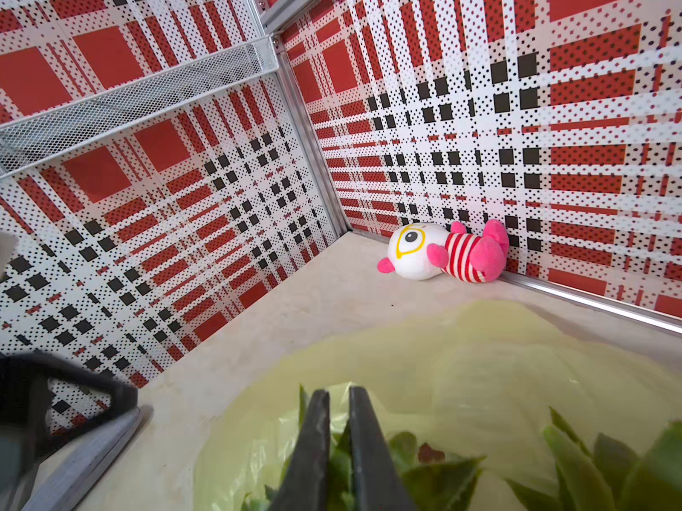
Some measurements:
1. Measure how far the surface at [48, 287] and the back wall at [582, 162] are from each other. Round it.
Approximately 0.82 m.
2. Guess how far the surface at [312, 228] is from the lens. Round it.
Approximately 0.78 m.
3. Compute the depth of the surface at [562, 291] in camera coordinates. Round it.
Approximately 0.41 m.
4. How much depth separates the back wall at [582, 162] from the surface at [367, 253]? Round it.
Approximately 0.30 m.
5. Kindly provide the distance between the surface at [367, 253] and the surface at [466, 176]. Round it.
Approximately 0.26 m.
6. From the camera, how far is the surface at [85, 84]? Round it.
Approximately 0.45 m.
